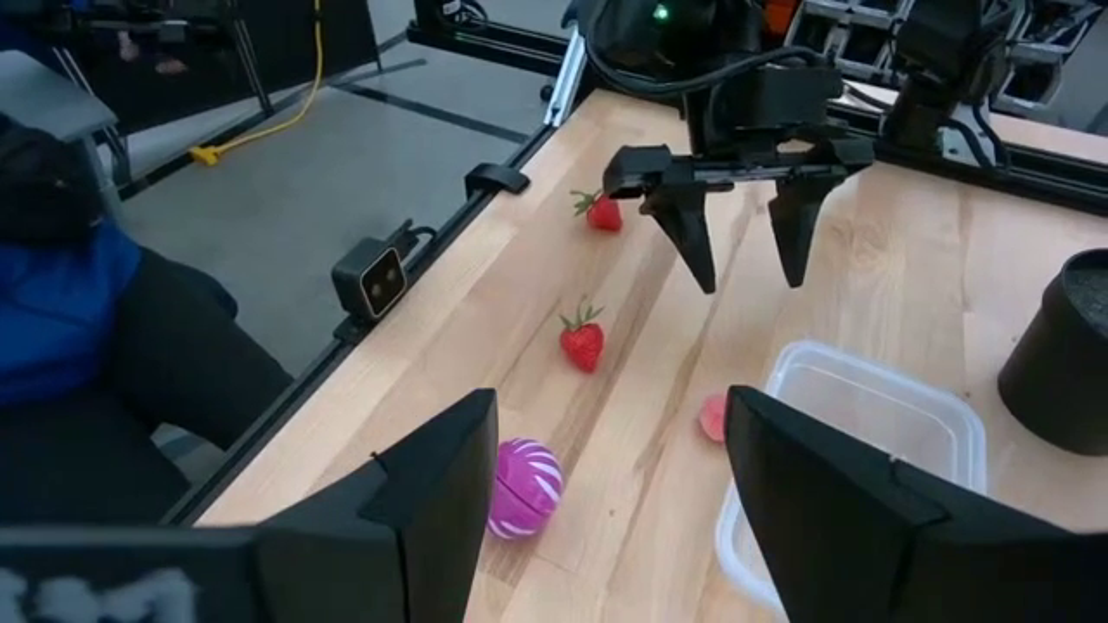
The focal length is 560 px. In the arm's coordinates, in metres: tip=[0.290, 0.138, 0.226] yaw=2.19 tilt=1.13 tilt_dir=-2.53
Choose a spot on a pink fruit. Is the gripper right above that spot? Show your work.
Pink fruit: at (528, 469)
Spot straight below the gripper: below the picture
Gap right in the picture ≈ -0.023 m
Gap up in the picture ≈ 0.089 m
Picture right, in the arm's axes = (cos(yaw), sin(yaw)) = (cos(2.19), sin(2.19)) = (-0.580, 0.814)
Picture up, in the arm's axes = (-sin(yaw), cos(yaw)) = (-0.814, -0.580)
Move = gap right × picture right + gap up × picture up = -0.023 × (-0.580, 0.814) + 0.089 × (-0.814, -0.580) = (-0.059, -0.070) m
New position = tip + move = (0.290, 0.138) + (-0.059, -0.070) = (0.231, 0.068) m
Distance to move = √((-0.059)² + (-0.070)²) = 0.092 m
Lined up (within 0.02 m)? 0.092 ≥ 0.02, so no
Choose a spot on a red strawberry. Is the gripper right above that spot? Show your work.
Red strawberry: at (601, 222)
Spot straight below the gripper: below the picture
Gap right in the picture ≈ 0.033 m
Gap up in the picture ≈ 0.349 m
Picture right, in the arm's axes = (cos(yaw), sin(yaw)) = (cos(2.19), sin(2.19)) = (-0.580, 0.814)
Picture up, in the arm's axes = (-sin(yaw), cos(yaw)) = (-0.814, -0.580)
Move = gap right × picture right + gap up × picture up = 0.033 × (-0.580, 0.814) + 0.349 × (-0.814, -0.580) = (-0.303, -0.176) m
New position = tip + move = (0.290, 0.138) + (-0.303, -0.176) = (-0.013, -0.038) m
Distance to move = √((-0.303)² + (-0.176)²) = 0.350 m
Lined up (within 0.02 m)? 0.350 ≥ 0.02, so no
